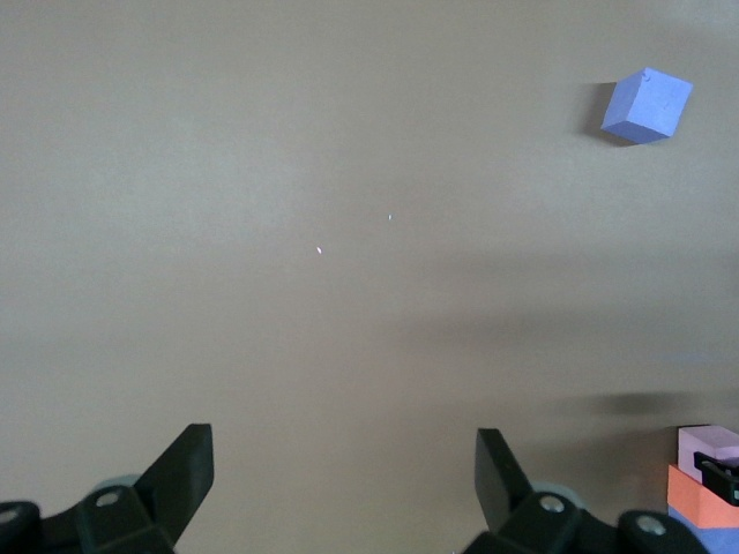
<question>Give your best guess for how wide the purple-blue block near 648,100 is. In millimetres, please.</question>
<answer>81 mm</answer>
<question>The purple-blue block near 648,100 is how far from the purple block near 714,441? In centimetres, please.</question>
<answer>43.9 cm</answer>
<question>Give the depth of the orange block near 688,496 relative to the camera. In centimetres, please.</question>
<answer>59.4 cm</answer>
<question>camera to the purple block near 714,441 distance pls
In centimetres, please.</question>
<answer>57.5 cm</answer>
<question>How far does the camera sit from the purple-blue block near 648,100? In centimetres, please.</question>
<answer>50.9 cm</answer>
